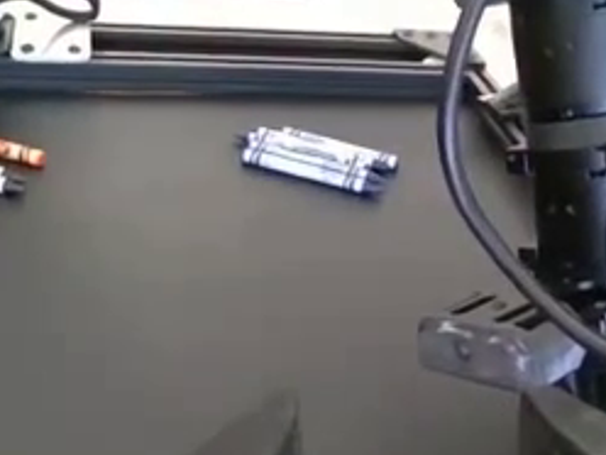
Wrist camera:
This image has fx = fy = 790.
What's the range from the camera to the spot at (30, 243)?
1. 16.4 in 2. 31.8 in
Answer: 1
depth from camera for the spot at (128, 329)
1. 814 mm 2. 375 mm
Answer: 2
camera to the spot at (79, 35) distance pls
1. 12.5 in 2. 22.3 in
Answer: 2
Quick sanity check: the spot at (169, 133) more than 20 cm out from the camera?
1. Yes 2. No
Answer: 1
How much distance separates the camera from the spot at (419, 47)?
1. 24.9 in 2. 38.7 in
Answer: 1
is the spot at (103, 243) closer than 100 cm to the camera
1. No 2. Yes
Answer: 2
